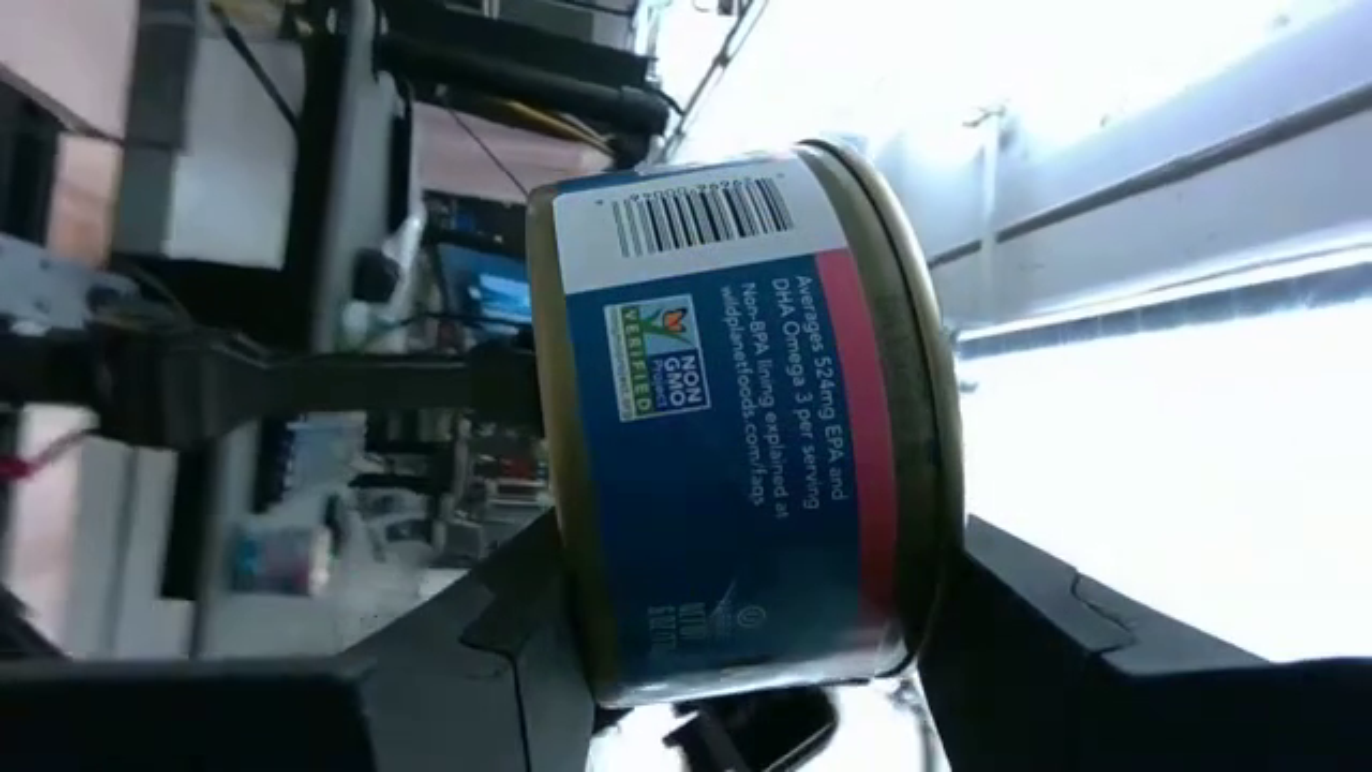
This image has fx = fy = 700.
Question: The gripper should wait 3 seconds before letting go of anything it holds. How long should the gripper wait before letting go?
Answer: 3 seconds

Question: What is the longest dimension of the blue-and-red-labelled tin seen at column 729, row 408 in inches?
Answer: 2.7 inches

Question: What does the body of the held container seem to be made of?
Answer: Metal

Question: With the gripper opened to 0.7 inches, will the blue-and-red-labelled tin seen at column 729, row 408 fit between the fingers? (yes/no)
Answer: No

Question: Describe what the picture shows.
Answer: A gripper's dark jaws hold a gold-coloured can with a blue, white and red label, in front of a blurry, cluttered room turned on its side.

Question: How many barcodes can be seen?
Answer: One

